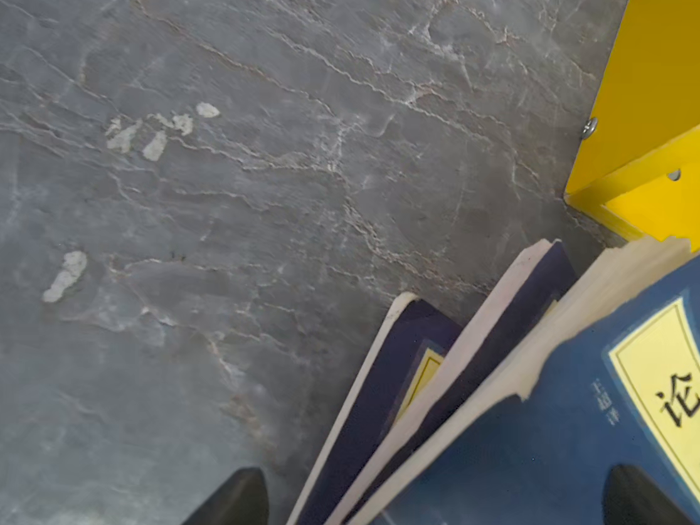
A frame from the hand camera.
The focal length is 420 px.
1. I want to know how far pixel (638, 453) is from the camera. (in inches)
Maybe 4.8 inches.
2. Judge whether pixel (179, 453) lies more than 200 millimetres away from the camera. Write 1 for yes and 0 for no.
0
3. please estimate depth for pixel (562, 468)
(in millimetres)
It's about 118 millimetres away.
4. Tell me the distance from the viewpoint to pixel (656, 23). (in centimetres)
About 16.4 centimetres from the camera.
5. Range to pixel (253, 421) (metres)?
I'd estimate 0.152 metres.
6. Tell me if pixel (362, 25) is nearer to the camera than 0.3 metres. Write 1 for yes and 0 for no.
1
